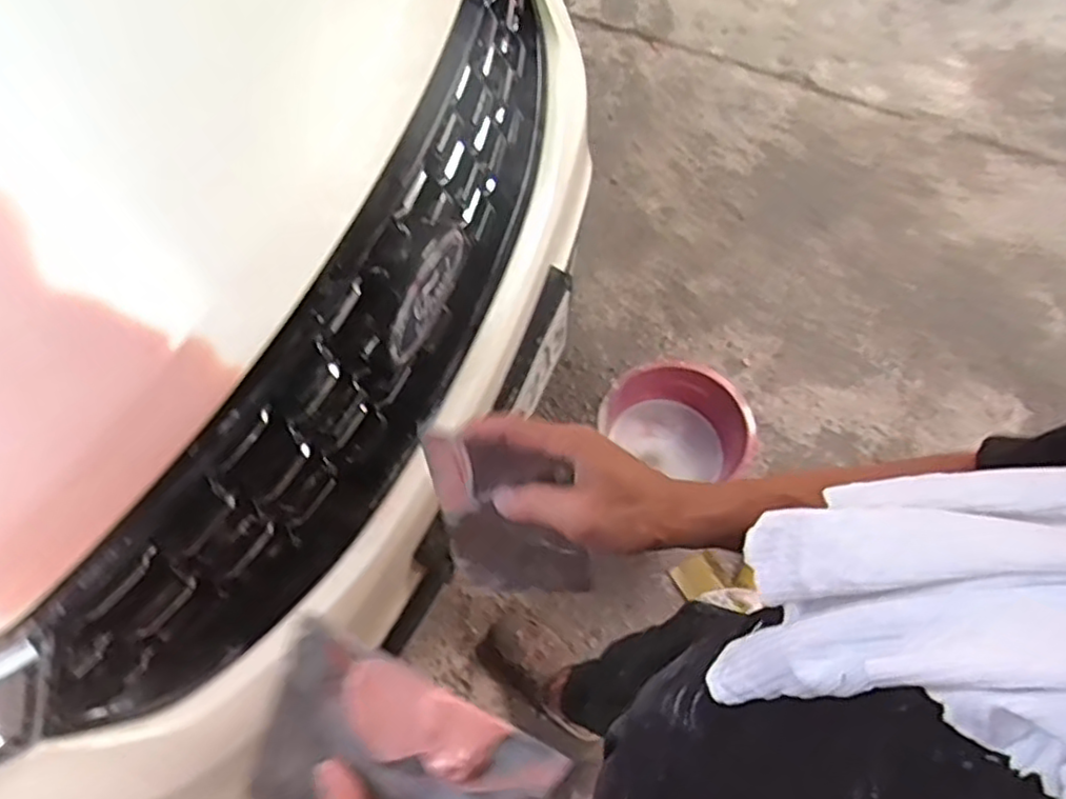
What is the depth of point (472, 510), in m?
0.463
